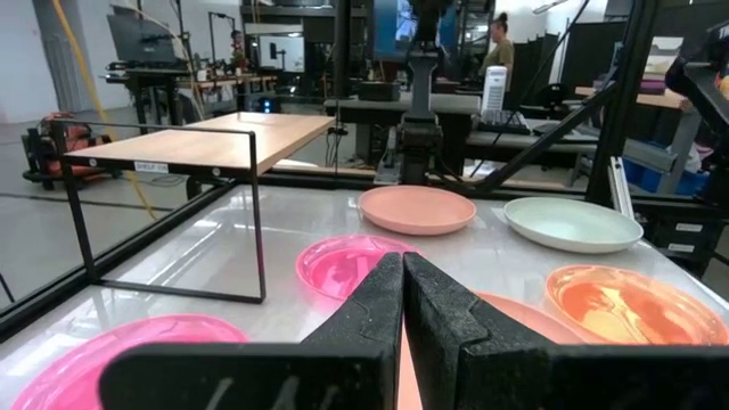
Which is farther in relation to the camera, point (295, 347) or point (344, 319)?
point (344, 319)

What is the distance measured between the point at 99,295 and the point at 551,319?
455 millimetres

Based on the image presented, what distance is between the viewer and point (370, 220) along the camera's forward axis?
22.84 inches

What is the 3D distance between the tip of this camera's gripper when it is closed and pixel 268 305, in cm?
30.6

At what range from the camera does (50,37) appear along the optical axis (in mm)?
4305

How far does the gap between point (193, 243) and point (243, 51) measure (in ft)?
12.87

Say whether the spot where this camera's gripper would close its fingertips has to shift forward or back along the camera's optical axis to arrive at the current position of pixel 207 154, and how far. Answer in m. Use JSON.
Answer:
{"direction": "forward", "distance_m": 0.274}

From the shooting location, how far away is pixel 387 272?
0.09m

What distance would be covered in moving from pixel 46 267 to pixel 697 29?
3723mm

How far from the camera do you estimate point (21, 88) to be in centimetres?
417.5

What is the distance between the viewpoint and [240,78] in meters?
3.71

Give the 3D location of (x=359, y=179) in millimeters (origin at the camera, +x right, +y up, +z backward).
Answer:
(-18, 62, -787)

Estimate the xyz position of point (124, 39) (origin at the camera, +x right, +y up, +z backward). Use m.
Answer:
(-2.183, 1.521, -3.279)

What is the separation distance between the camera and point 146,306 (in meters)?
0.37

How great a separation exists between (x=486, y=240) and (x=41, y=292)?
53.5 cm

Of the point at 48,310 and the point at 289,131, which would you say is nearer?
the point at 48,310

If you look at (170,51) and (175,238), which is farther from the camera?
(170,51)

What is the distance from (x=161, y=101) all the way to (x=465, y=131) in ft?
11.27

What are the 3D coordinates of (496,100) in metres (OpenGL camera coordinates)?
(0.902, 0.758, -2.585)

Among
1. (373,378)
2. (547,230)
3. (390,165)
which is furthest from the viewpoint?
(390,165)

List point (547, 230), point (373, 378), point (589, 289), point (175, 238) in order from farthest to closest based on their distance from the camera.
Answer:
point (547, 230), point (175, 238), point (589, 289), point (373, 378)

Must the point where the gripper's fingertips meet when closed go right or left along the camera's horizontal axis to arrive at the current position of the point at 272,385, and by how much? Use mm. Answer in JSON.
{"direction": "left", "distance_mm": 19}

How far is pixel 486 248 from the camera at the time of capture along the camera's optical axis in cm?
52.1

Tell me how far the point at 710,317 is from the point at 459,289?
0.43m

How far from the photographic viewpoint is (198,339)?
330mm

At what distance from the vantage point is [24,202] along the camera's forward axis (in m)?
2.61

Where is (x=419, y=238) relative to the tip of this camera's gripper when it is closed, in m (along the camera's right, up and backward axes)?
(0.067, -0.026, -0.440)
